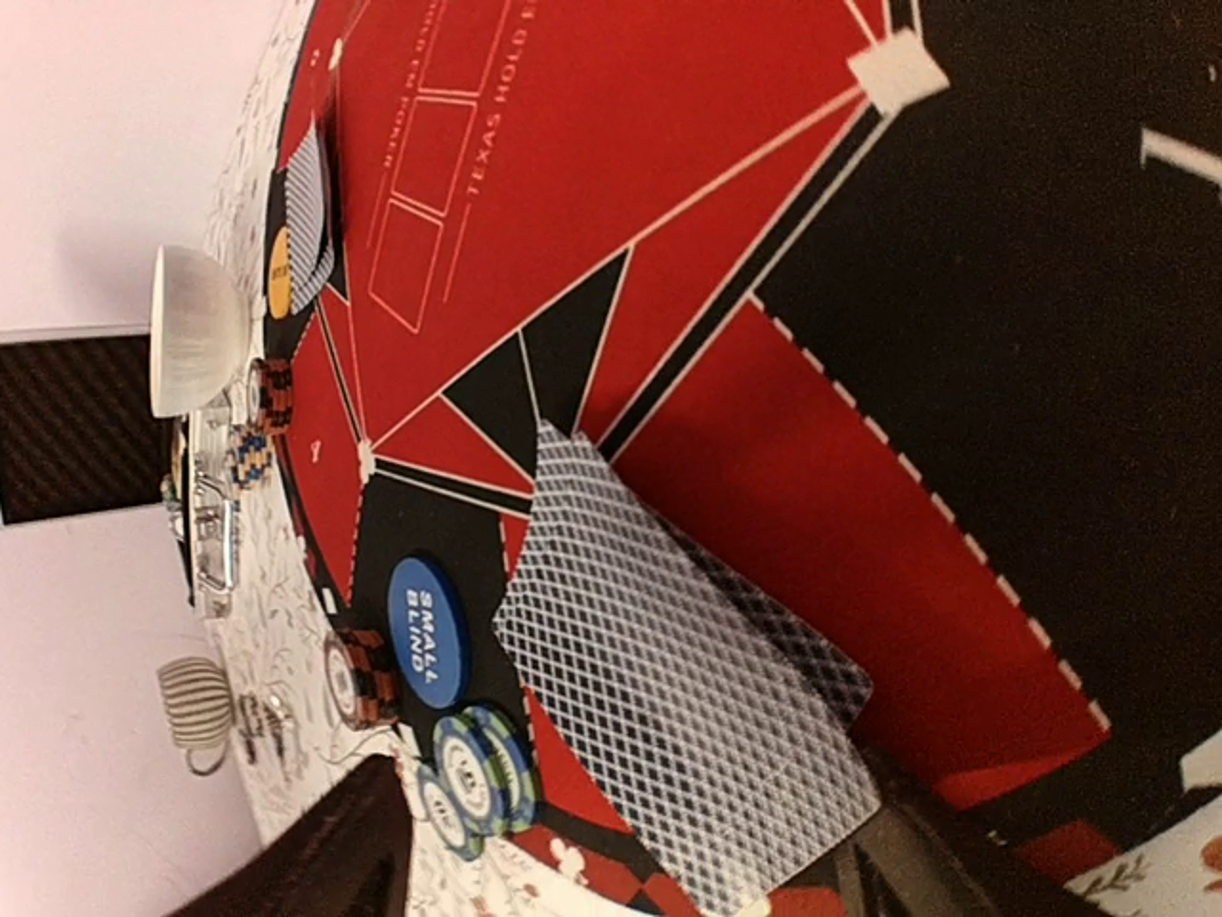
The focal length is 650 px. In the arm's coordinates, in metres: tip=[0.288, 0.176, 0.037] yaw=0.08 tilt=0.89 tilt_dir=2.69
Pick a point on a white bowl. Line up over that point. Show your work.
White bowl: at (201, 316)
Spot straight below the gripper: (698, 750)
Error right in the picture ≈ -0.350 m
Error up in the picture ≈ 0.135 m
Picture right, in the arm's axes = (cos(yaw), sin(yaw)) = (cos(0.08), sin(0.08)) = (0.997, 0.080)
Picture up, in the arm's axes = (-sin(yaw), cos(yaw)) = (-0.080, 0.997)
Move = error right × picture right + error up × picture up = -0.350 × (0.997, 0.080) + 0.135 × (-0.080, 0.997) = (-0.360, 0.107) m
New position = tip + move = (0.288, 0.176) + (-0.360, 0.107) = (-0.072, 0.283) m
Length of the move = √((-0.360)² + 0.107²) = 0.376 m
Lined up before the move (within 0.02 m)? 0.376 ≥ 0.02, so no
